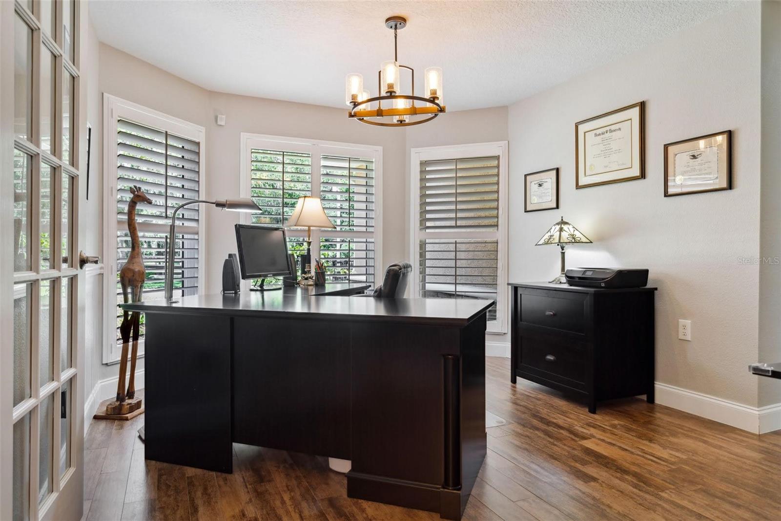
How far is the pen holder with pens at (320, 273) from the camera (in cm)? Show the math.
Opposite edges: (319, 260), (320, 285)
Physical size ≈ 19.8 cm
Size in pixels = √((320 − 319)² + (285 − 260)²) = 25 px
Focal length ≈ 490 px
Depth = focal length × physical size ÷ size in pixels = 490 × 19.8 ÷ 25 = 388.1 cm
